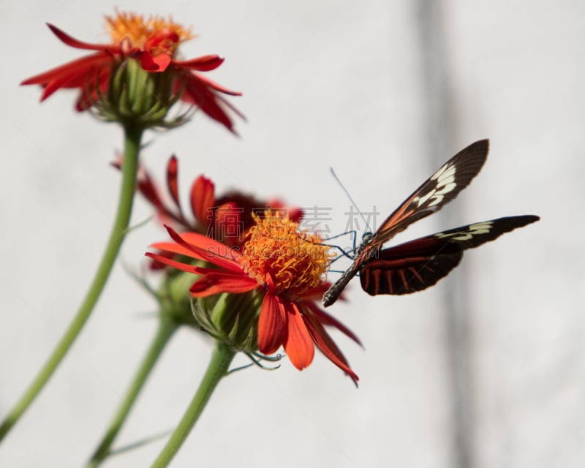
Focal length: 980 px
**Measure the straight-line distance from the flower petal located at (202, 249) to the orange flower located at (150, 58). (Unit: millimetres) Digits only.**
40

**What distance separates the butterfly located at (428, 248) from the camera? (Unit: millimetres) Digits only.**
218

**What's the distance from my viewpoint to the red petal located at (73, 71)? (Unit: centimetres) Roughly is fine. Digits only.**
21

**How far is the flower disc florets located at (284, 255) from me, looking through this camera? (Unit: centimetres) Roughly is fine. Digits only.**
21

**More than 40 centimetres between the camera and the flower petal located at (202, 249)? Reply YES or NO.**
NO.

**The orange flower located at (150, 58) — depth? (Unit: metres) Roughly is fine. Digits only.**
0.20

